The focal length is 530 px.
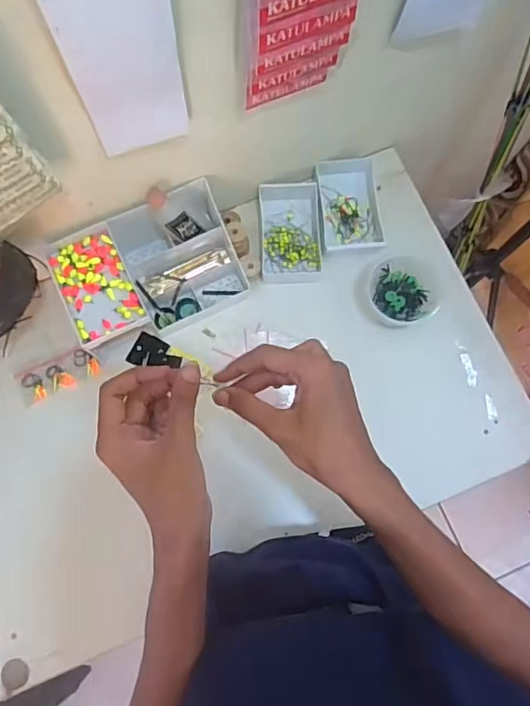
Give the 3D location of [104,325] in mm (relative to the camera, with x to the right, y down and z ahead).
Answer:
(-200, -33, 652)

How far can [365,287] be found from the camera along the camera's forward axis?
2.437 ft

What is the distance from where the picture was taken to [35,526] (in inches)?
26.94

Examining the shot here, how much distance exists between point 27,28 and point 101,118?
111 mm

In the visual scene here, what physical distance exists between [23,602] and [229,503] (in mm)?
289

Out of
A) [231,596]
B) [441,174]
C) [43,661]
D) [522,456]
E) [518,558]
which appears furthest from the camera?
[518,558]

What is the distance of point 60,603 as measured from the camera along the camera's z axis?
671 mm

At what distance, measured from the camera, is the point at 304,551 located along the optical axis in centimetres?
51.1

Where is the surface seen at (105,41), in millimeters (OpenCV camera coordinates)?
(-126, -244, 419)

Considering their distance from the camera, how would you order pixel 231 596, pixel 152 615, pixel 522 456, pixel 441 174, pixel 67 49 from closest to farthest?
pixel 152 615, pixel 67 49, pixel 231 596, pixel 522 456, pixel 441 174

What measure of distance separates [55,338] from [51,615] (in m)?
0.366

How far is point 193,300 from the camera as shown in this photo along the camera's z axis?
0.739 meters

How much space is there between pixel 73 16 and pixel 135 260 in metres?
0.383

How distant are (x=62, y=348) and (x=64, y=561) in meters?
0.285

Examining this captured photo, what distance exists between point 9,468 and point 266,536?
355mm

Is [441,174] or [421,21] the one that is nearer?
[421,21]

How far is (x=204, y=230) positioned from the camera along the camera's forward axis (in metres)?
0.729

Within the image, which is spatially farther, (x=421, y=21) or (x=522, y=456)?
(x=522, y=456)

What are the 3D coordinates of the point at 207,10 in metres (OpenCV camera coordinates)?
(-0.050, -0.297, 0.468)

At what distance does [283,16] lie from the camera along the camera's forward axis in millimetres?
470

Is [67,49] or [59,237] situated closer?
[67,49]

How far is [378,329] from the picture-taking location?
744mm

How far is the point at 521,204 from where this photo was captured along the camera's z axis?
3.465ft
